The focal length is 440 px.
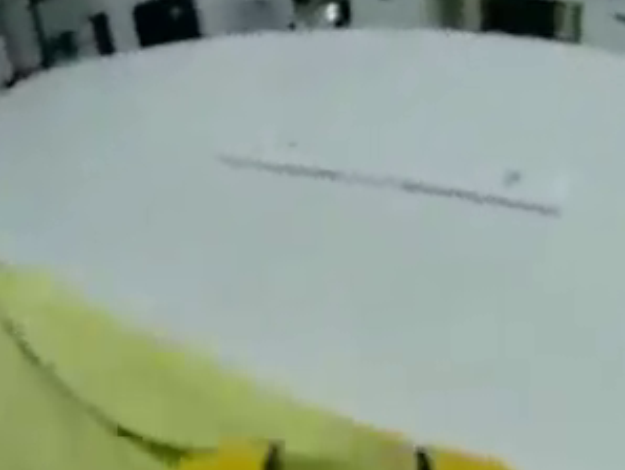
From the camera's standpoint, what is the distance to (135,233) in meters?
0.326

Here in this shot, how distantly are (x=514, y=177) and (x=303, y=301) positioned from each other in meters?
0.193

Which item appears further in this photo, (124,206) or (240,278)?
(124,206)

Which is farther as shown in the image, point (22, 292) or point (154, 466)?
point (22, 292)

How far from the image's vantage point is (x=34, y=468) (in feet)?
0.505

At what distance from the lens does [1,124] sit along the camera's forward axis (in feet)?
2.666

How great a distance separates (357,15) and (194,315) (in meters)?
2.207

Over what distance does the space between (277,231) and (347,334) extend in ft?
0.345

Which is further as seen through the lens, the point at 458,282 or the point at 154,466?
the point at 458,282

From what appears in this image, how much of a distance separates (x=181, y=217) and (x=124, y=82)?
62.5cm

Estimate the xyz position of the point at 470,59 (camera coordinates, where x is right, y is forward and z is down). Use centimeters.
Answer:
(23.3, 58.9, -26.2)

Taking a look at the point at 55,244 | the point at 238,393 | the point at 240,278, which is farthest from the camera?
the point at 55,244

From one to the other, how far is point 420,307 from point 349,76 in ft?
1.415

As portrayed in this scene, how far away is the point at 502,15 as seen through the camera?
2.449 meters

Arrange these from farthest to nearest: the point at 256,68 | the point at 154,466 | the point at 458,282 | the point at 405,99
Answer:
the point at 256,68, the point at 405,99, the point at 458,282, the point at 154,466

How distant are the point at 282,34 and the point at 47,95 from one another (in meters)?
0.611

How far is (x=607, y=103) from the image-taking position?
41.9 cm

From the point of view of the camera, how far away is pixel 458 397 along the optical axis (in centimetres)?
17.5

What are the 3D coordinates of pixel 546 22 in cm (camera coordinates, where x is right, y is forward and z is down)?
(149.8, 233.2, -139.4)

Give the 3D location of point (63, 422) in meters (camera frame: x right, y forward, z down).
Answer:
(-0.121, 0.175, 0.090)

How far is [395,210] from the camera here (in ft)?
0.981

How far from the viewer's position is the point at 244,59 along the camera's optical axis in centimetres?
75.3

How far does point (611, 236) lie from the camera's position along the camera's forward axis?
0.238 metres
